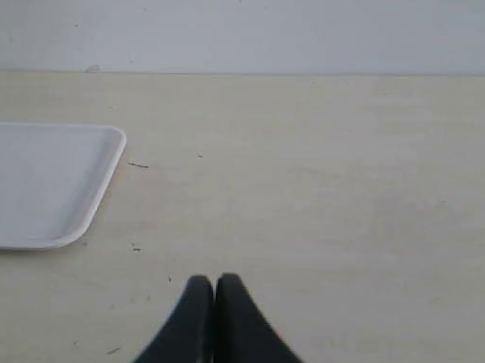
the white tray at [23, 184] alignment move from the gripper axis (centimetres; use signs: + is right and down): (-18, 9)
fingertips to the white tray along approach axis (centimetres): 33
